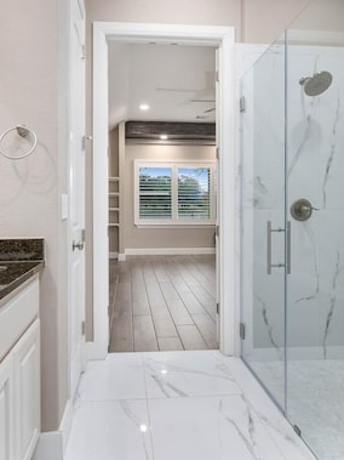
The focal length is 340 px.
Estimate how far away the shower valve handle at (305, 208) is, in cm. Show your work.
Edge pixels: (309, 201), (293, 219)
True size ≈ 14.8 cm
Size in the image = √((309 − 293)² + (219 − 201)²) = 24 px
Distance from the camera = focal length × true size / size in the image = 340 × 14.8 / 24 = 209.7 cm
